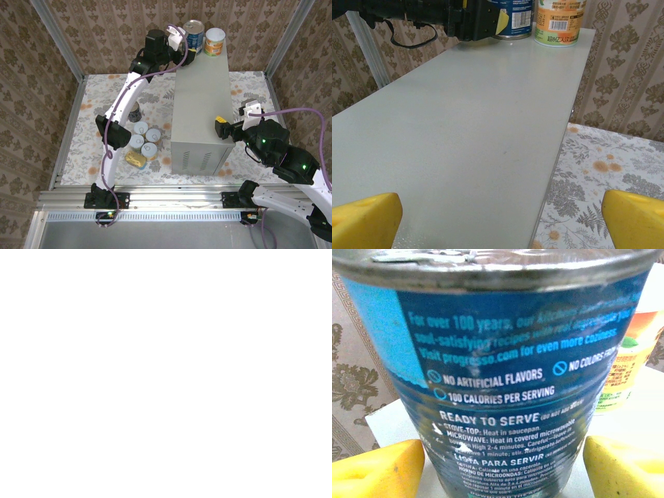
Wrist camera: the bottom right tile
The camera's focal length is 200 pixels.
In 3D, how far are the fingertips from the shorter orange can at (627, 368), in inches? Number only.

3.4

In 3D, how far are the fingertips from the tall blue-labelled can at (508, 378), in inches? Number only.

2.3

